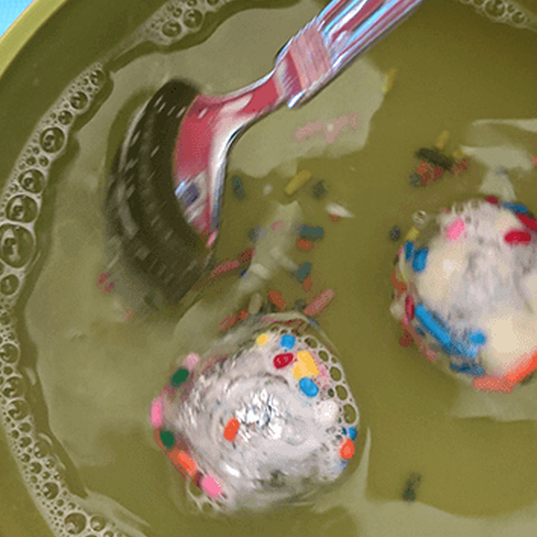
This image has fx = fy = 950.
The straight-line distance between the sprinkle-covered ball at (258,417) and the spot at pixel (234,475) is 0.012 meters.
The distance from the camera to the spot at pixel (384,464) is 0.196 meters.
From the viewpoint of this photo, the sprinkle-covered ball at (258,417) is 0.180 meters away.
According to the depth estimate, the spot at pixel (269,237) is 0.199 meters from the camera.
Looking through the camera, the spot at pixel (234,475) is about 0.181 meters away.
